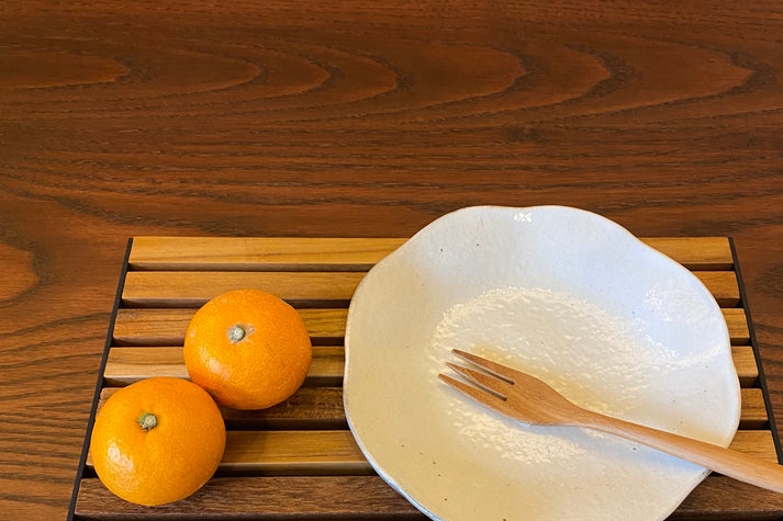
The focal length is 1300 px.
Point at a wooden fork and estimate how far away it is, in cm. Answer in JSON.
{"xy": [561, 410], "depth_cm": 60.2}
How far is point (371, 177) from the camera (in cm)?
74.4
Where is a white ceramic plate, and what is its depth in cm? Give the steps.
Pixel: (556, 338)
Opposite edges: (345, 344), (737, 407)
Apparent size = sqrt((737 - 345)^2 + (407 - 344)^2) = 397 px
Actual size ≈ 19.1 cm
Depth = focal length * actual size / apparent size = 1300 * 19.1 / 397 = 62.5 cm
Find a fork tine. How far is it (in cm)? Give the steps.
Pixel: (474, 393)
Opposite edges: (439, 374), (504, 410)
Apparent size = sqrt((504 - 439)^2 + (410 - 374)^2) = 74 px
Actual size ≈ 3.5 cm
Depth = focal length * actual size / apparent size = 1300 * 3.5 / 74 = 61.5 cm
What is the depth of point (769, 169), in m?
0.755
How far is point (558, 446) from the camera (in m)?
0.603
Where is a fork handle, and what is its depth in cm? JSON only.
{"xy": [708, 456], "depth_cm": 57.0}
